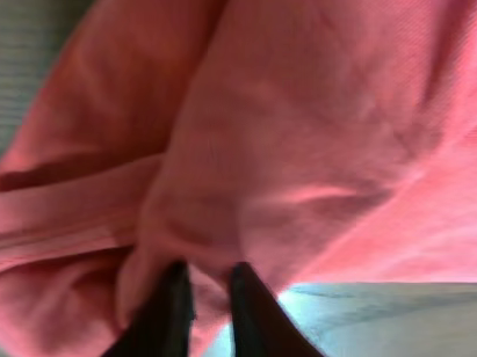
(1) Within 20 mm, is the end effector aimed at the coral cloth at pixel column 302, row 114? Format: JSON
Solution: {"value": false}
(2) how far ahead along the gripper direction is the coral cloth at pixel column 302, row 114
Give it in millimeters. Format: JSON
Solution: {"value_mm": 17}
